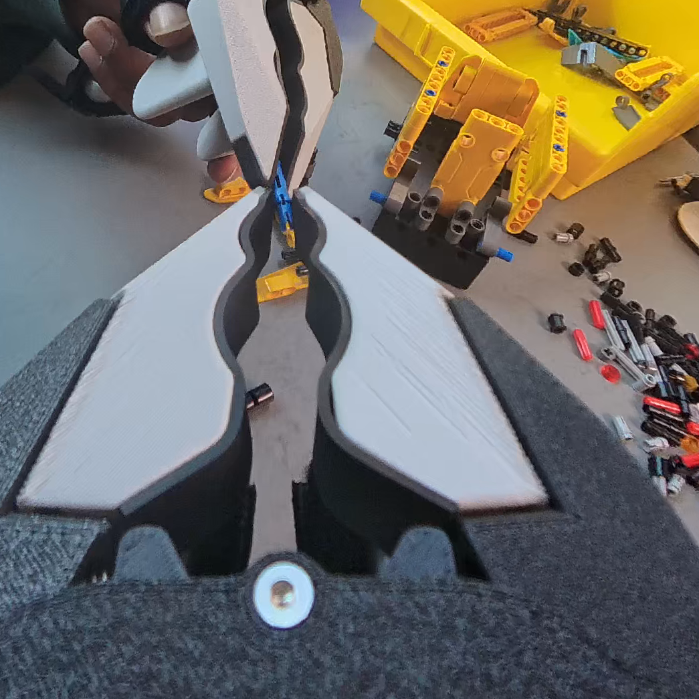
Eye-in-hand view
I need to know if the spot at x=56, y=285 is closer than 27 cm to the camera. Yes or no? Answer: yes
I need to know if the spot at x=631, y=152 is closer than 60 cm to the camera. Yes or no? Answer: yes
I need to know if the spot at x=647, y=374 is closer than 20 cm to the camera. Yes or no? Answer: no
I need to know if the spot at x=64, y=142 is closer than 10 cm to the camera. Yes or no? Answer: no
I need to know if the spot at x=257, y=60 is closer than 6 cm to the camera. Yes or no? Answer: no
